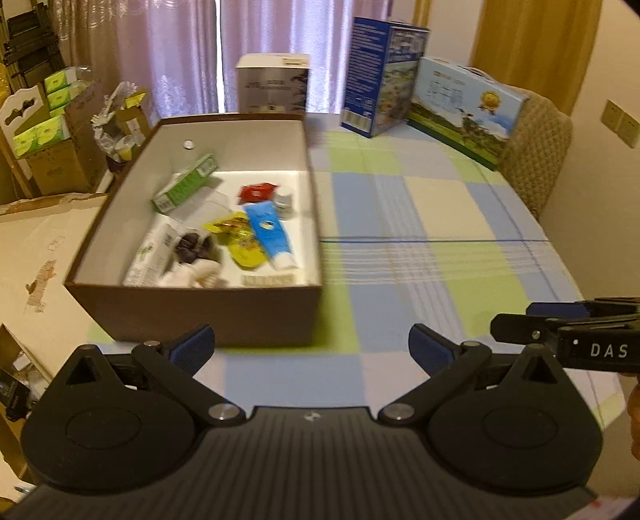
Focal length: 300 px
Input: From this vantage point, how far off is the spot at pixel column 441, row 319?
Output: That's 0.353 meters.
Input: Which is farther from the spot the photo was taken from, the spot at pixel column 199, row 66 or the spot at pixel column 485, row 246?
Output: The spot at pixel column 199, row 66 is further away.
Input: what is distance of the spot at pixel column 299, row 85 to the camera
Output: 0.476 meters, roughly.
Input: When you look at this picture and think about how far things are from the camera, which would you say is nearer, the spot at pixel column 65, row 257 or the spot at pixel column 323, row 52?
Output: The spot at pixel column 65, row 257 is nearer the lens.
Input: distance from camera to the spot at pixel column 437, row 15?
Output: 0.711 meters or so.
